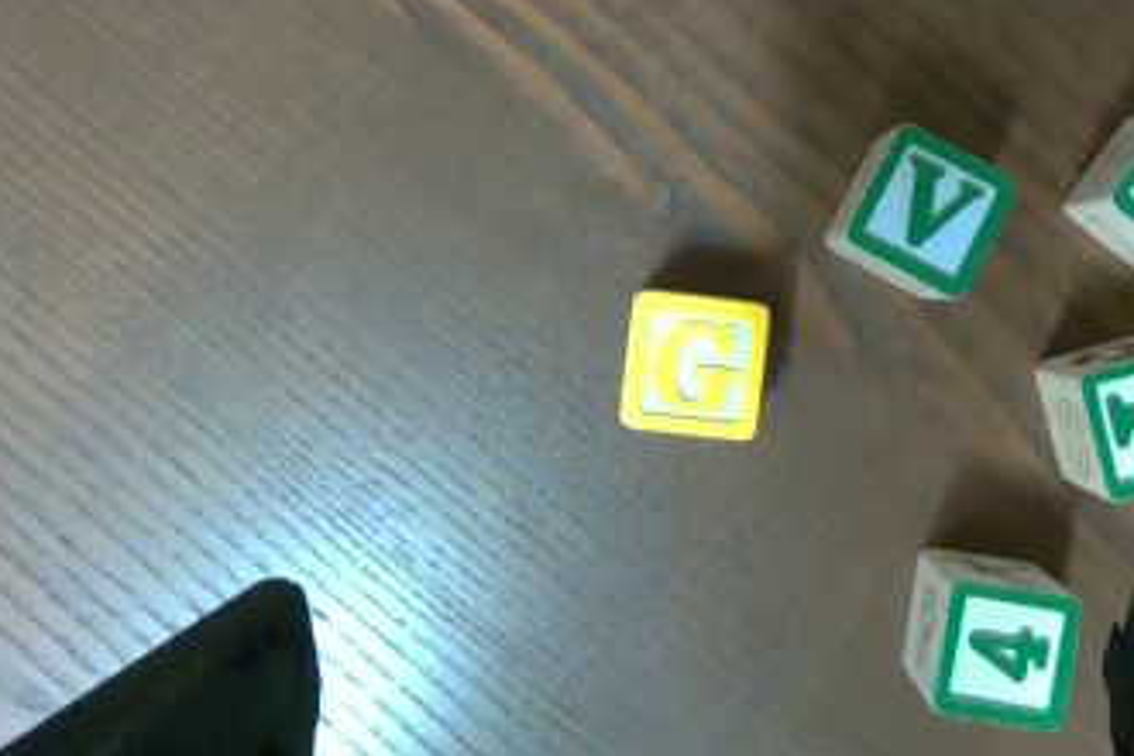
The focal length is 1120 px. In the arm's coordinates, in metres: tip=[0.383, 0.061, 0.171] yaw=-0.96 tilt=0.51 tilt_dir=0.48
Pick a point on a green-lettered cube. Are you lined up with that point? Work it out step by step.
Green-lettered cube: pixel (991, 634)
Where the gripper would land: (649, 441)
Gap right in the image ≈ 0.076 m
Gap up in the image ≈ -0.043 m
Image right, in the arm's axes = (cos(yaw), sin(yaw)) = (cos(-0.96), sin(-0.96)) = (0.574, -0.819)
Image up, in the arm's axes = (-sin(yaw), cos(yaw)) = (0.819, 0.574)
Move = gap right * image right + gap up * image up = 0.076 * (0.574, -0.819) + (-0.043) * (0.819, 0.574) = (0.008, -0.087) m
Target = tip + move = (0.383, 0.061) + (0.008, -0.087) = (0.391, -0.026) m
Distance to move = sqrt(0.008^2 + (-0.087)^2) = 0.087 m
Lined up (within 0.02 m)? 0.087 >= 0.02, so no
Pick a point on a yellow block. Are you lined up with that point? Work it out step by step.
Yellow block: pixel (692, 372)
Where the gripper would land: (649, 441)
Gap right in the image ≈ 0.008 m
Gap up in the image ≈ 0.015 m
Image right, in the arm's axes = (cos(yaw), sin(yaw)) = (cos(-0.96), sin(-0.96)) = (0.574, -0.819)
Image up, in the arm's axes = (-sin(yaw), cos(yaw)) = (0.819, 0.574)
Move = gap right * image right + gap up * image up = 0.008 * (0.574, -0.819) + 0.015 * (0.819, 0.574) = (0.017, 0.002) m
Target = tip + move = (0.383, 0.061) + (0.017, 0.002) = (0.400, 0.063) m
Distance to move = sqrt(0.017^2 + 0.002^2) = 0.017 m
Lined up (within 0.02 m)? 0.017 < 0.02, so yes
